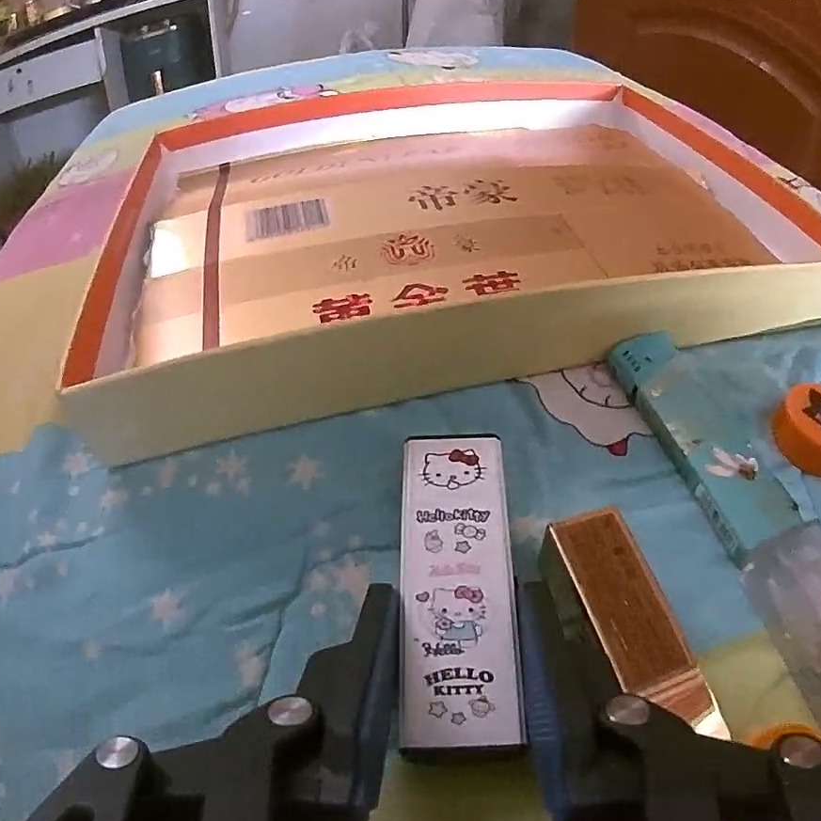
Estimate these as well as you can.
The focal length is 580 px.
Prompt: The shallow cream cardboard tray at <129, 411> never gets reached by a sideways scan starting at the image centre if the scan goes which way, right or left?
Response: right

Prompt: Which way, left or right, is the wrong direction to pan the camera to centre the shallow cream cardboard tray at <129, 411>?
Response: right

